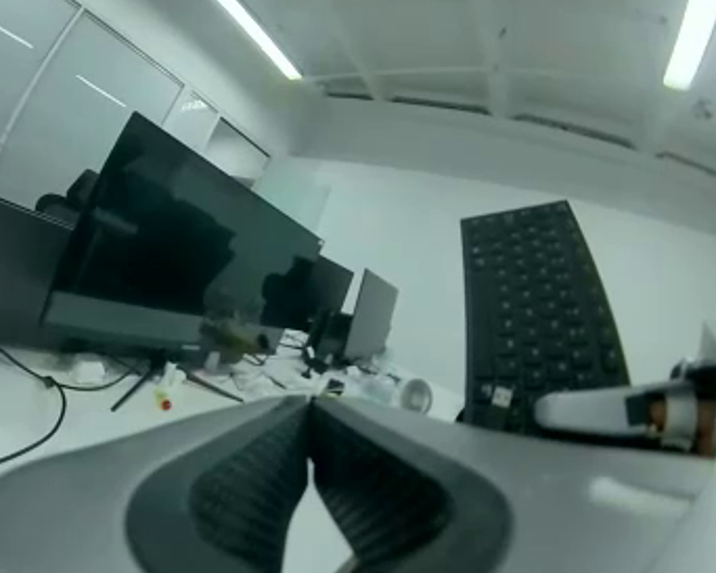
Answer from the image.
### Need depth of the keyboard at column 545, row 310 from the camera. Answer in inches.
10.6 in.

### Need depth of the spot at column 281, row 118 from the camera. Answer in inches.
144.7 in.

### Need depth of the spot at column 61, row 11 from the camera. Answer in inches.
47.2 in.

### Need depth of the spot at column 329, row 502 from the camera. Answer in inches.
4.2 in.

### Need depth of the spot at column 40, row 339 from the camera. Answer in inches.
16.3 in.

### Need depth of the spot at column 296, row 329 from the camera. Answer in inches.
55.7 in.

